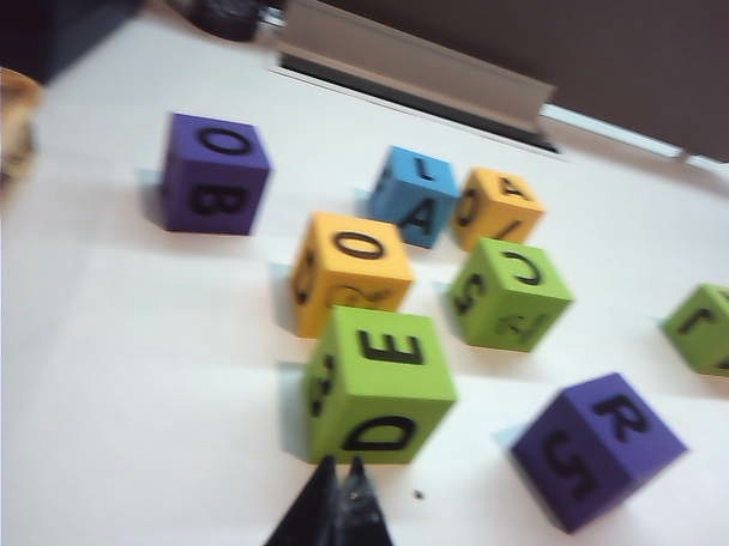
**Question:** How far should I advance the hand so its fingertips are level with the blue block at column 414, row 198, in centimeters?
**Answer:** 29.2 centimeters

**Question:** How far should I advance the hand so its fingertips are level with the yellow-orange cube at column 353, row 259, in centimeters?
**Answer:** 18.0 centimeters

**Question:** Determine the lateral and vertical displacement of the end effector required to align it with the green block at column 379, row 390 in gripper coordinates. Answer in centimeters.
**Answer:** Right 0.2 centimeters, then down 7.2 centimeters

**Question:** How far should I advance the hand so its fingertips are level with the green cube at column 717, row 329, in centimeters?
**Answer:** 27.1 centimeters

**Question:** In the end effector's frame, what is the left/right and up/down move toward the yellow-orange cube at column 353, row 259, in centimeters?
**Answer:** Left 1.4 centimeters, then down 5.6 centimeters

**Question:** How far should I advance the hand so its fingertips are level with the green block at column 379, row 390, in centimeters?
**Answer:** 10.0 centimeters

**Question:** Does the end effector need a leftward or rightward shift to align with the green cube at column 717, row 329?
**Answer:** Right

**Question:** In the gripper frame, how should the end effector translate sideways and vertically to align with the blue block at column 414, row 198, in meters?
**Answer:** Right 0.021 meters, then down 0.068 meters

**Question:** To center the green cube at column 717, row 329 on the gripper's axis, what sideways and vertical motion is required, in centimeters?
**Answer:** Right 24.9 centimeters, then down 16.5 centimeters

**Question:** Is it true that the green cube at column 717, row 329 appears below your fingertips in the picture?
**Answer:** No

